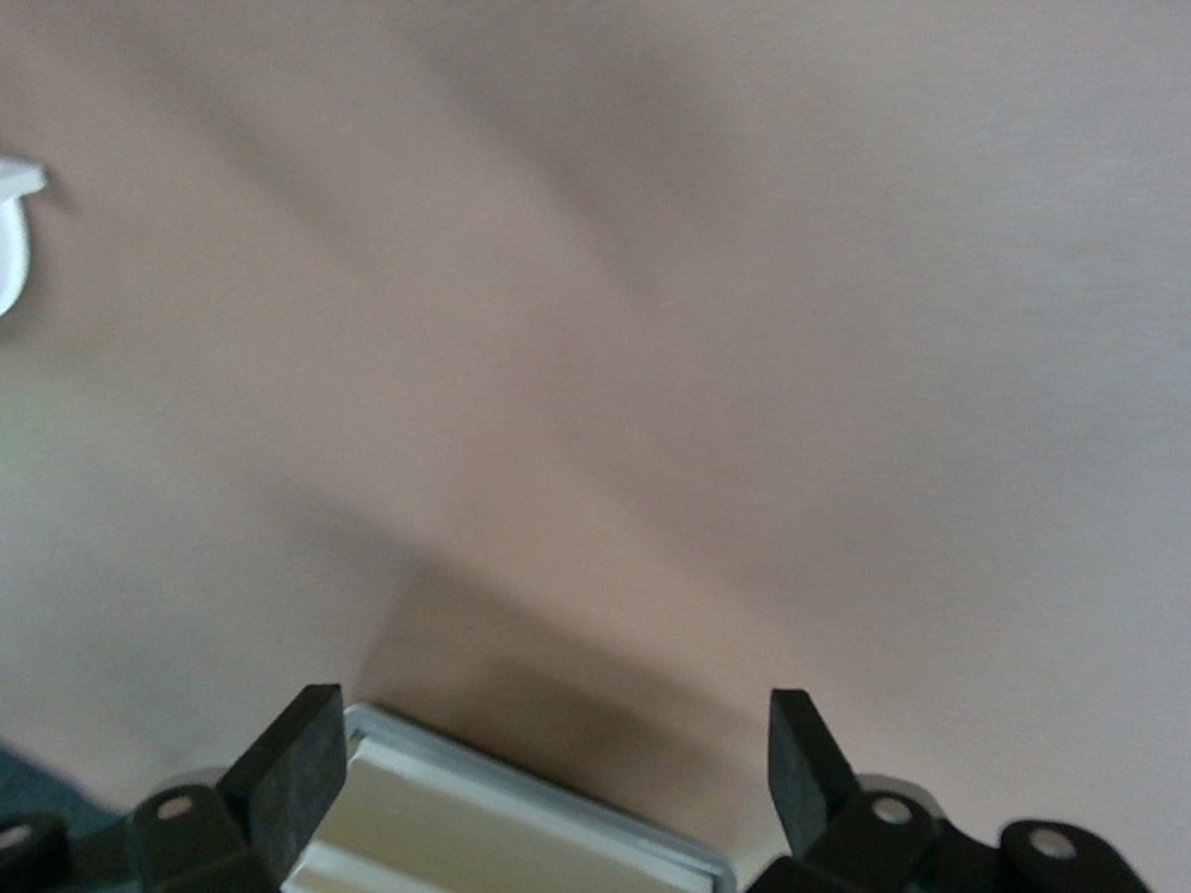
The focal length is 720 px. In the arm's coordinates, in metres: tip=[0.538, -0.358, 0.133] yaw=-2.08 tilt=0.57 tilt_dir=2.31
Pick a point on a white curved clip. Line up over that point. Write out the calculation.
White curved clip: at (13, 259)
Going straight down, the gripper lands at: (642, 406)
Gap right in the image ≈ -0.256 m
Gap up in the image ≈ 0.047 m
Image right, in the arm's axes = (cos(yaw), sin(yaw)) = (cos(-2.08), sin(-2.08)) = (-0.487, -0.873)
Image up, in the arm's axes = (-sin(yaw), cos(yaw)) = (0.873, -0.487)
Move = gap right × image right + gap up × image up = -0.256 × (-0.487, -0.873) + 0.047 × (0.873, -0.487) = (0.166, 0.201) m
New position = tip + move = (0.538, -0.358) + (0.166, 0.201) = (0.704, -0.157) m
Length of the move = √(0.166² + 0.201²) = 0.261 m
Already lined up (within 0.02 m)? 0.261 ≥ 0.02, so no
